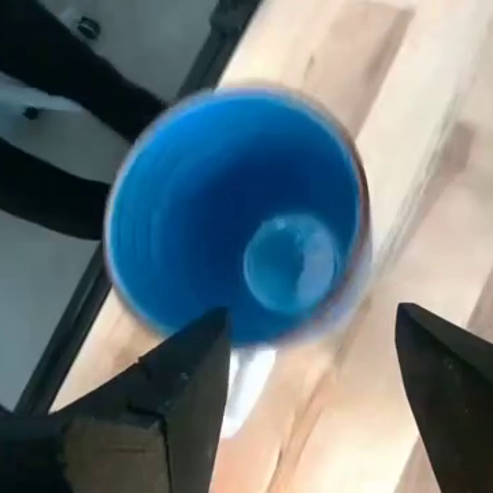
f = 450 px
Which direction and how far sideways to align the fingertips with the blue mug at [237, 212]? 2.8 cm to the left
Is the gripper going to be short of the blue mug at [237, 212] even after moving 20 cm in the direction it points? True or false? false
